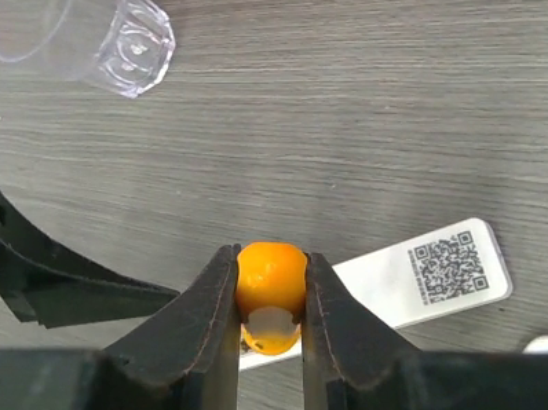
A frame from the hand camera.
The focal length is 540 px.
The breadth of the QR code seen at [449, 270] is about 28 mm.
